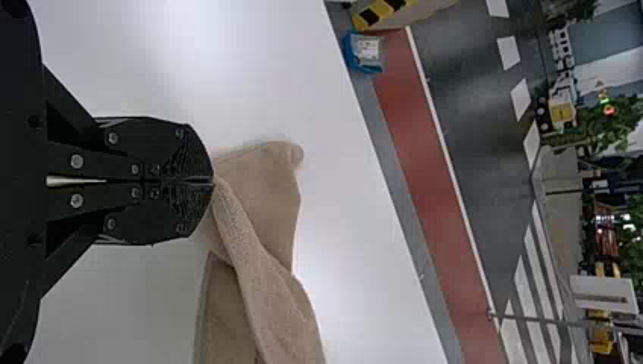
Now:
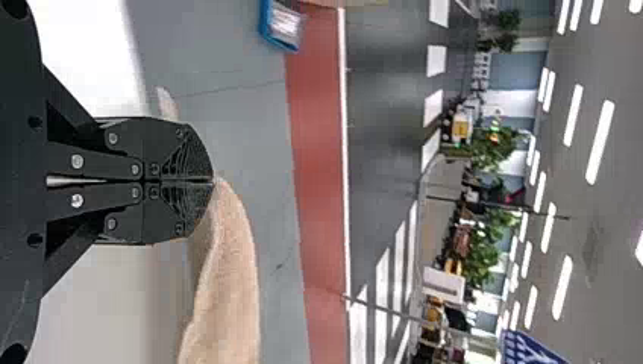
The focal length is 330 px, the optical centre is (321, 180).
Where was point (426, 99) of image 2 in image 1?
[512, 92]
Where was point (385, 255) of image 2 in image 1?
[520, 265]
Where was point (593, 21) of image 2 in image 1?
out of view
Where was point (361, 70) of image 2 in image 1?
[441, 79]
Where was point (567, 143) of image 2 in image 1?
out of view
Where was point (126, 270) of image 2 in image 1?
[367, 217]
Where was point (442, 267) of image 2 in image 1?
[592, 274]
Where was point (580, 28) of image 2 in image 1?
out of view
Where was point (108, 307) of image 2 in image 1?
[363, 248]
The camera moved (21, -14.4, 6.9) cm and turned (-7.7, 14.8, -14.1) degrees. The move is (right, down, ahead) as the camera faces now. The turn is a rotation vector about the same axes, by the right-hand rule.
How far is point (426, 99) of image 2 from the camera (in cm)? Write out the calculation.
Match in image 1: (512, 92)
Lens distortion: small
Without the rotation = (512, 92) rotated by (7.7, -14.8, 14.1) degrees = (435, 92)
Disparity in x = 435 - 426 = 9 px, too small to triangulate
Depth by eye ≈ 626.5 cm
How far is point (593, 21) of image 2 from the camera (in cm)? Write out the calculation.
Match in image 1: out of view, so can't triangulate
Depth by eye ≈ 632.4 cm
